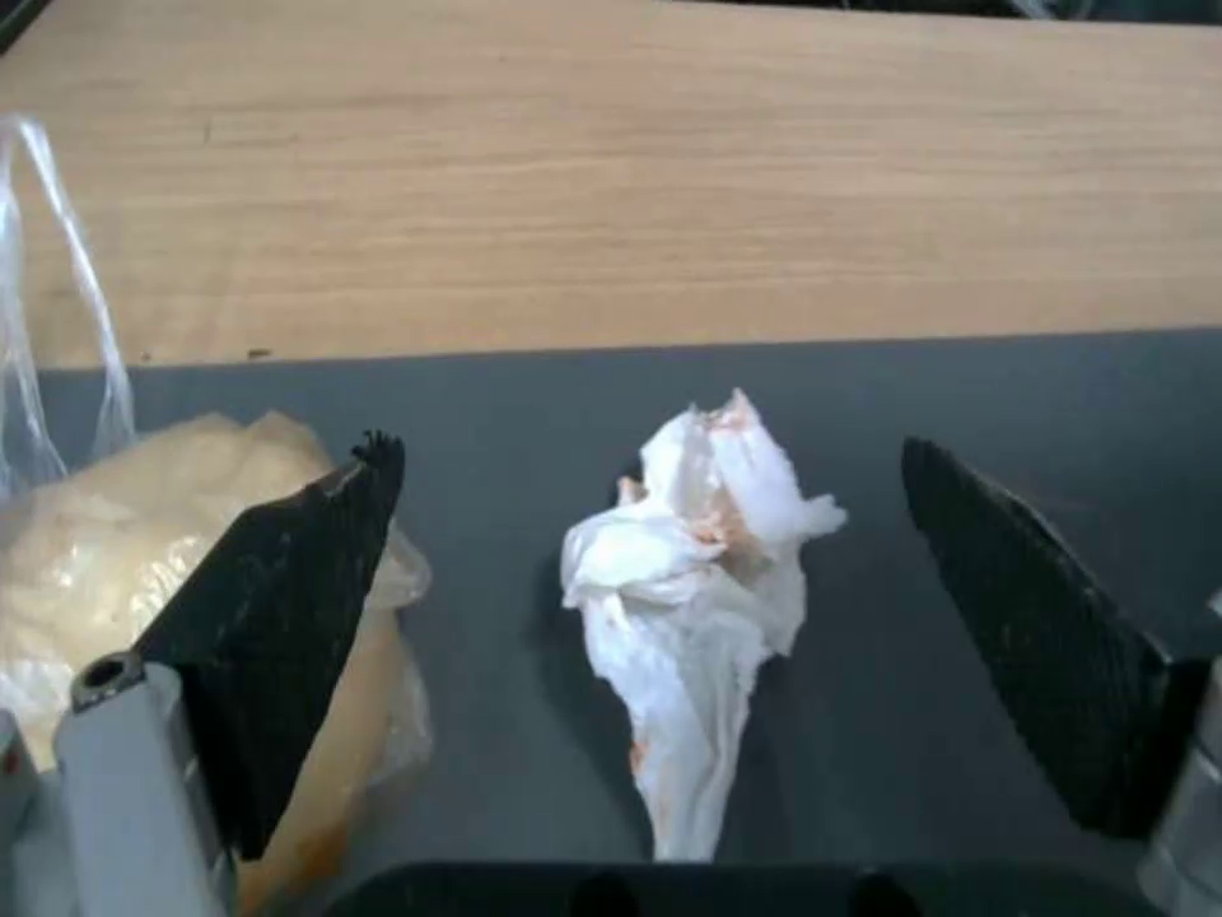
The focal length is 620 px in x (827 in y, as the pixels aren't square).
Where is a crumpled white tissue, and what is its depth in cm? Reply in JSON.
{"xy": [694, 575], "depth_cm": 15.0}
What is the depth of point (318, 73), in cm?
30.9
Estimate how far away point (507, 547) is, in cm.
17.3
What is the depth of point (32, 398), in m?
0.19
